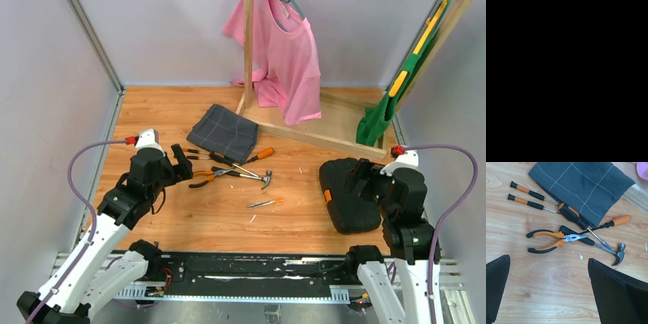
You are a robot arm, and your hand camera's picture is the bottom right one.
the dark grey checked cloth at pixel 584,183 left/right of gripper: Right
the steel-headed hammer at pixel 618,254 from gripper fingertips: 31.9 centimeters
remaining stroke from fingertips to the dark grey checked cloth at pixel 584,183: 29.1 centimeters
